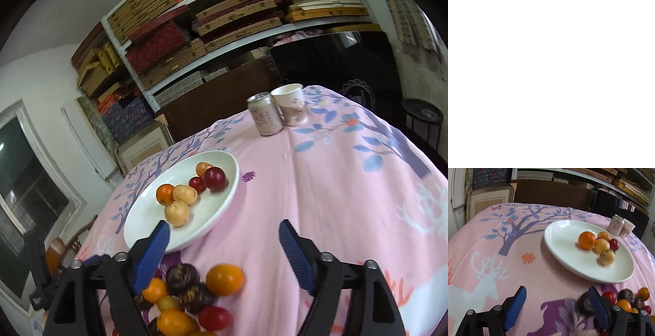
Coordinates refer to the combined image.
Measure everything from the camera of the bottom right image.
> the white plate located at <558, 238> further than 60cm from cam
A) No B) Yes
A
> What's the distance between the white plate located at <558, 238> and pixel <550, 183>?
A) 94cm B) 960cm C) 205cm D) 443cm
A
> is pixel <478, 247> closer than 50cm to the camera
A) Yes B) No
A
